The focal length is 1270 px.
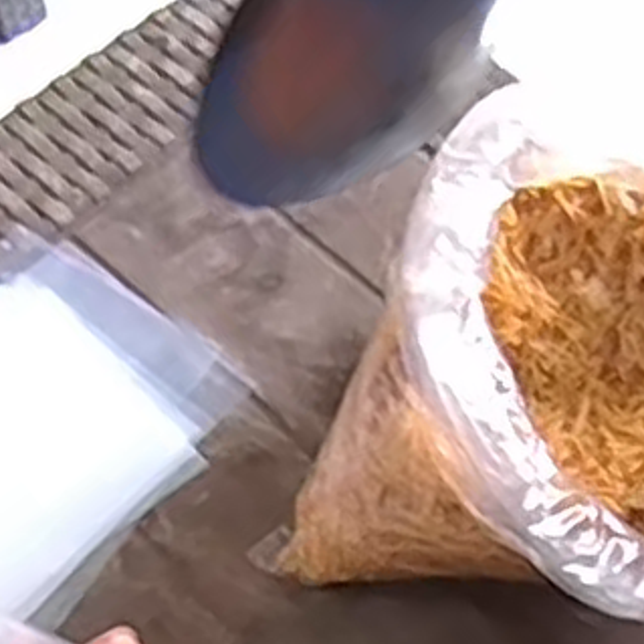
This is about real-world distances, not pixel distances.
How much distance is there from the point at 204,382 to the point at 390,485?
0.107 metres

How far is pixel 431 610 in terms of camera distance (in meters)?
0.438

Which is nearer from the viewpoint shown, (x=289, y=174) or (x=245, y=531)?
(x=289, y=174)

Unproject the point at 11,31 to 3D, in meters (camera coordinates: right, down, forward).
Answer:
(-0.260, -0.242, 1.102)

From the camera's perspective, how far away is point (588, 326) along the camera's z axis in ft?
1.404

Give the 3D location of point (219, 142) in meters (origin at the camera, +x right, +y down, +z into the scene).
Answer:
(-0.016, -0.028, 0.204)

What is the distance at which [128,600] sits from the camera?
44.3 centimetres

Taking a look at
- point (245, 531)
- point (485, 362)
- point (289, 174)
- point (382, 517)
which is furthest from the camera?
point (245, 531)

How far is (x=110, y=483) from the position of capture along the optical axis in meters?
0.461

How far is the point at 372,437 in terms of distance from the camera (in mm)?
407

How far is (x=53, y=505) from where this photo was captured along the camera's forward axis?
1.494 ft

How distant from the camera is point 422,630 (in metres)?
0.435

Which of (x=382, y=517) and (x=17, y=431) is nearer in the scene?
(x=382, y=517)

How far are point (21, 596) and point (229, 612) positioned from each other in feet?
0.236

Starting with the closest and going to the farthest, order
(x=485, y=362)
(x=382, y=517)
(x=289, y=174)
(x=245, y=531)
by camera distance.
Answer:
(x=289, y=174) < (x=485, y=362) < (x=382, y=517) < (x=245, y=531)

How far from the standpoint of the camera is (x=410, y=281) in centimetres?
36.9

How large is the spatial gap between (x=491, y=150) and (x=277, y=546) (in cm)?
16.4

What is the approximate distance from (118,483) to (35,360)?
0.061 m

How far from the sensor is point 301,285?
0.502 meters

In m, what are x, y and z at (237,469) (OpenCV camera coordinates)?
(-0.031, 0.054, 0.465)

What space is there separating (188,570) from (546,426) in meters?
0.137
